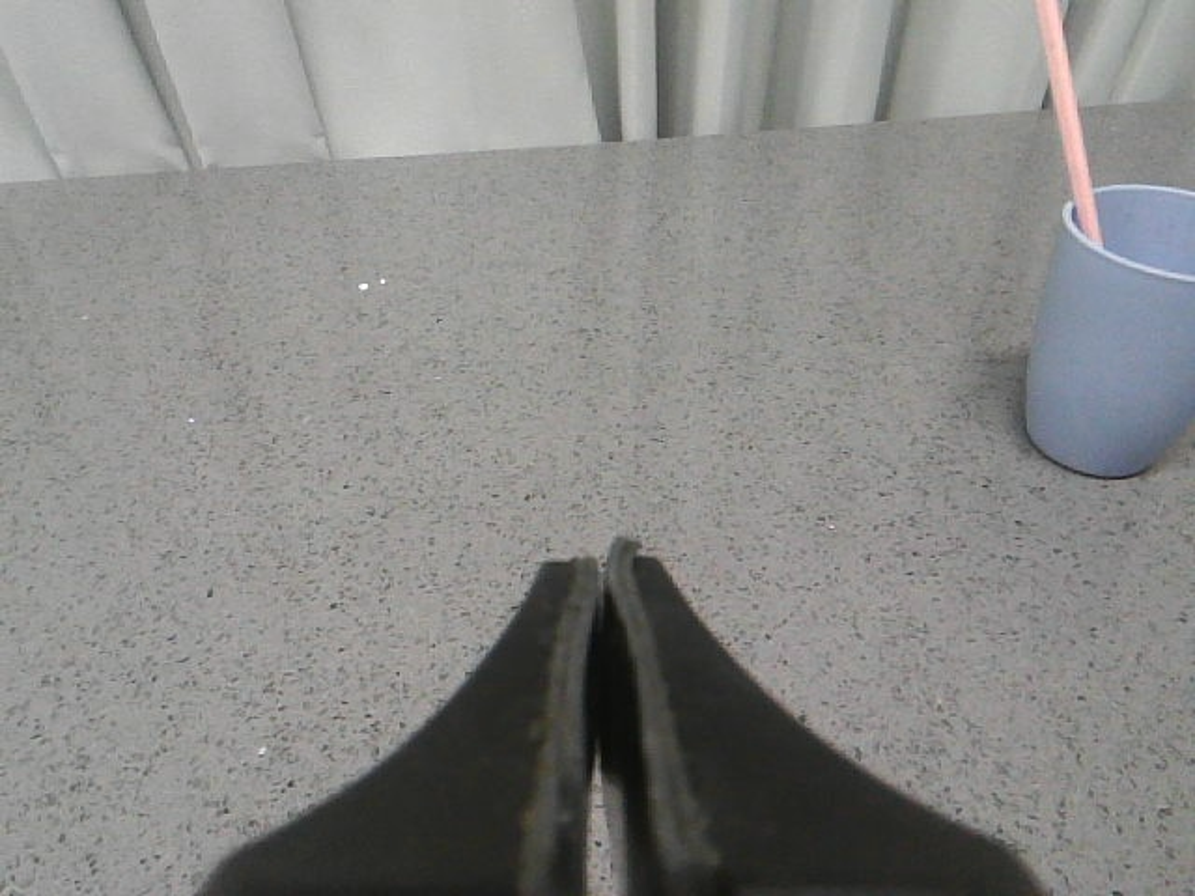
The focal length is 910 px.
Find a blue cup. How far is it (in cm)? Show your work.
Location: (1110, 391)
Opposite edges: (1110, 187), (1110, 476)
Size in the image = 476 - 187 = 289 px
True size ≈ 12.0 cm
Distance = focal length * true size / size in the image = 910 * 12.0 / 289 = 37.8 cm
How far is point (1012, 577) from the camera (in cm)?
35.4
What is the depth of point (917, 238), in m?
0.565
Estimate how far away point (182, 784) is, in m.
0.291
